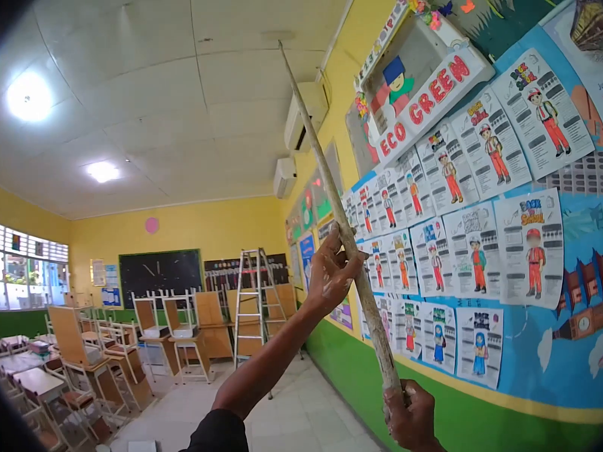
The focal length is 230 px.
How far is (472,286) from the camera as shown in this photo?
1.916 feet

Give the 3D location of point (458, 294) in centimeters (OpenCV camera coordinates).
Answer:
(53.9, 24.4, 64.5)

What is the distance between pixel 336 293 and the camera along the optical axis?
34.0 cm

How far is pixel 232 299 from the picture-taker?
4759 millimetres

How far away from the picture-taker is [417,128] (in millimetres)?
698

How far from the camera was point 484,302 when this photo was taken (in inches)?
20.99

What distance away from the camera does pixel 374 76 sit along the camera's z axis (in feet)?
3.342

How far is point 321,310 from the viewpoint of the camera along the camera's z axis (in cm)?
34.2

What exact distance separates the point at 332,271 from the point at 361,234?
104.7 cm

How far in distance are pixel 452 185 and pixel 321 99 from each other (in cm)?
145.5

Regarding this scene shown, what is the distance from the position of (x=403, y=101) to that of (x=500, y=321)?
93.8 cm

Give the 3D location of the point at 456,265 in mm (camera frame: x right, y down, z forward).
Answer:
(527, 139, 654)

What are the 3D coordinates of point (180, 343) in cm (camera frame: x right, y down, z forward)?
(-217.4, 208.6, 332.6)

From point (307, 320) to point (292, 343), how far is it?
4.6cm

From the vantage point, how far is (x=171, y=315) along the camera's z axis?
3.408 metres

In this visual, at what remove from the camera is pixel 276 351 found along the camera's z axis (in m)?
0.319
